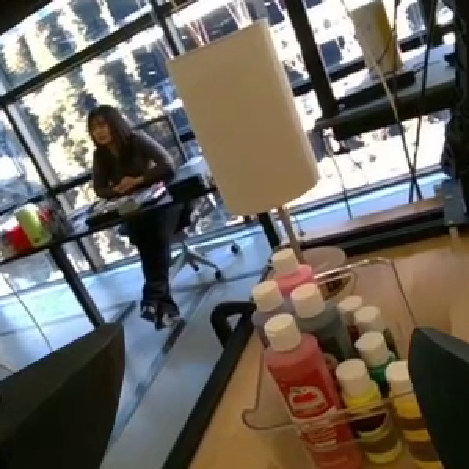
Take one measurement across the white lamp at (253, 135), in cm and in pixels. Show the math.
Real size ≈ 36.0 cm
Edge pixels: (215, 40), (301, 254)
Size in the image = sqrt((301 - 215)^2 + (254 - 40)^2) = 231 px
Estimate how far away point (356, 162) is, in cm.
326.9
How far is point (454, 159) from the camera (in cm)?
75.6
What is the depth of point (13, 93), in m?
3.883
